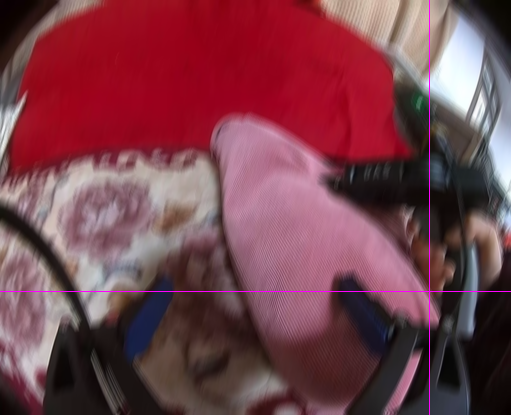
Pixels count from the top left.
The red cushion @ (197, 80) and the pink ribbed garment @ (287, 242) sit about 16 inches from each other.
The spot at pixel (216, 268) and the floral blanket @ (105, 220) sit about 6 inches from each other.
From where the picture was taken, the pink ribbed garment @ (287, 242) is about 5 inches away.
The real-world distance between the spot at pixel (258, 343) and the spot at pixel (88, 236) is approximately 8 inches.
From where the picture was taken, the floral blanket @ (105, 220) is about 7 inches away.
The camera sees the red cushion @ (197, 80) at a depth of 13 inches.
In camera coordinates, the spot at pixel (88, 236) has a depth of 6 inches.
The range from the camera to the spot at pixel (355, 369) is 3 inches.
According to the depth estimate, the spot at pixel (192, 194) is 9 inches from the camera.
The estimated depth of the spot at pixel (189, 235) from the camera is 8 inches.
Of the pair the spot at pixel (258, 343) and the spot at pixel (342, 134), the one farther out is the spot at pixel (342, 134).
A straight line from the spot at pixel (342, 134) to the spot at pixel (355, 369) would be 19 inches long.
